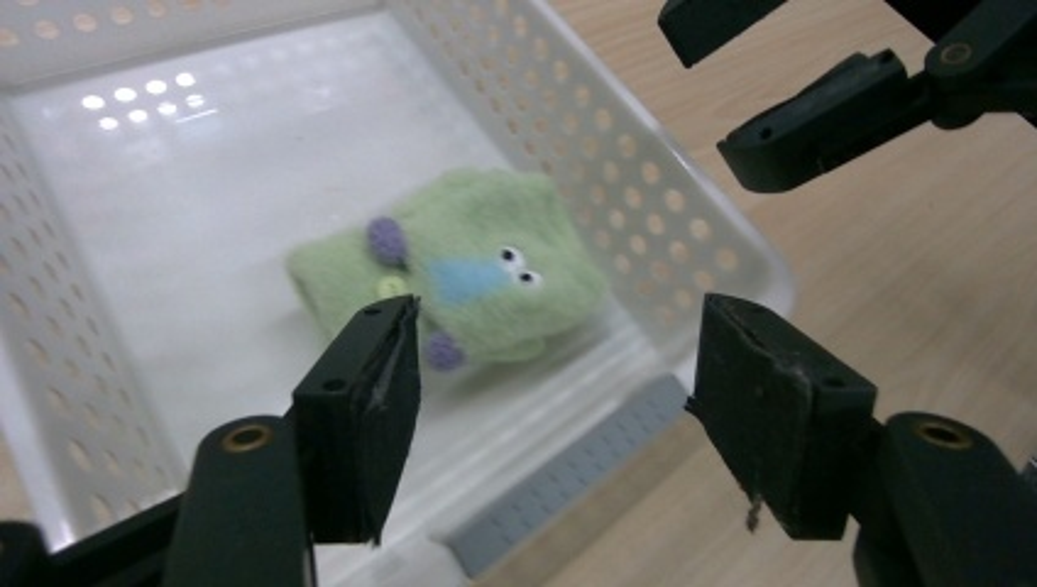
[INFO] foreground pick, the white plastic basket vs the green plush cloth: green plush cloth
